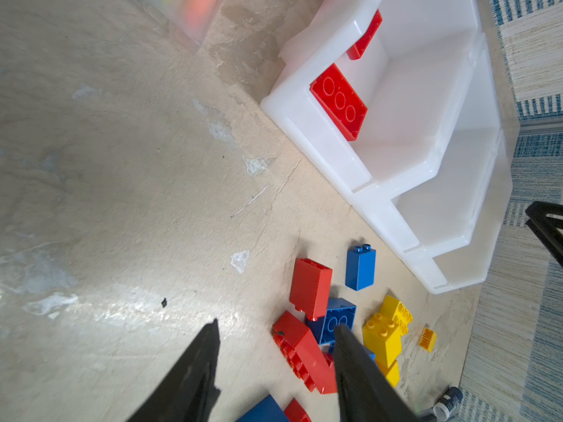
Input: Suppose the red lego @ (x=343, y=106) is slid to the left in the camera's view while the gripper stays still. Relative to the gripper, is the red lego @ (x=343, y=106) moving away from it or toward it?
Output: toward it
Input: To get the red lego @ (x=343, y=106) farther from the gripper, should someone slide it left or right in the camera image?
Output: right
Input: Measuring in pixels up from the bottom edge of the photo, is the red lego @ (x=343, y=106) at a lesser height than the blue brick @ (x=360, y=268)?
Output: no
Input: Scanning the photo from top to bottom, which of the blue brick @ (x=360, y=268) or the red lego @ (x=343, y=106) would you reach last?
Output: the blue brick
